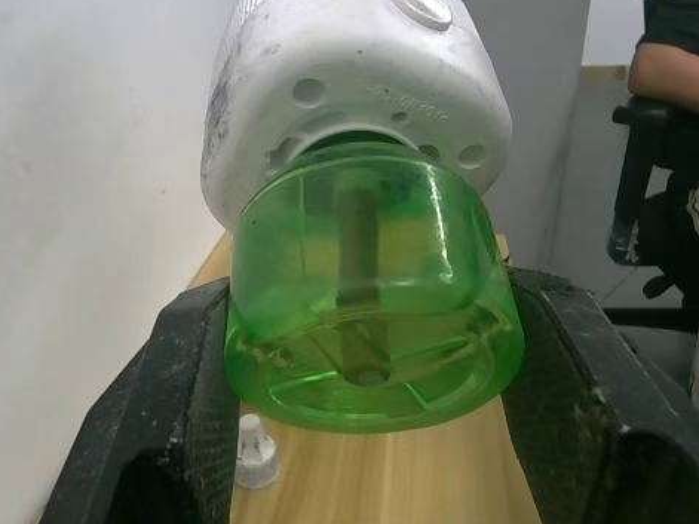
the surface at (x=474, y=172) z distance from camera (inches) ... 4.2
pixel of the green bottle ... (x=367, y=291)
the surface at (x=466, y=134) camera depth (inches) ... 4.0
